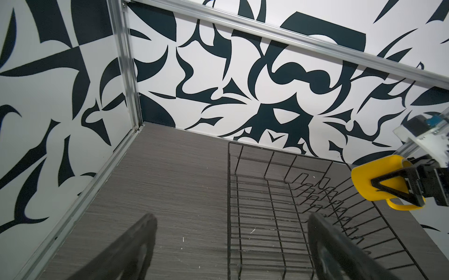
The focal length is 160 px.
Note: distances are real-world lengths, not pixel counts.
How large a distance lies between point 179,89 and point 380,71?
28.17 inches

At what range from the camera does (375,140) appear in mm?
720

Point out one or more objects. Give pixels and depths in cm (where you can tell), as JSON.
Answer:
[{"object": "yellow mug", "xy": [374, 173], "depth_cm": 36.1}, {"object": "black wire dish rack", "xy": [229, 193]}]

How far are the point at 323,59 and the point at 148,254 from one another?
0.638m

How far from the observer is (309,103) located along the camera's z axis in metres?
0.622

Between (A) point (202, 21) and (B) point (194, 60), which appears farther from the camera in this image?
(B) point (194, 60)

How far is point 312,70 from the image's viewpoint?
1.799 ft

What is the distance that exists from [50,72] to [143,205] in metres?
0.342

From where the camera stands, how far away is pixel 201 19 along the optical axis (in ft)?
1.524

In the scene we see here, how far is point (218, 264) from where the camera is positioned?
1.208 ft

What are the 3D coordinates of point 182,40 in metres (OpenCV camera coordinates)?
(-0.153, -0.278, 0.498)

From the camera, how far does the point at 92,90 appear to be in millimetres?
425

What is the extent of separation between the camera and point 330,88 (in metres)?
0.584

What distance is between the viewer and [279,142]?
2.412 ft

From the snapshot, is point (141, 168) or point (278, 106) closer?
point (141, 168)

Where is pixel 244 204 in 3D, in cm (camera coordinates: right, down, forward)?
(4.4, 20.6, 48.8)

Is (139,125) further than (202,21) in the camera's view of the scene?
Yes

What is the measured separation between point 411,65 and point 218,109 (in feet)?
2.225
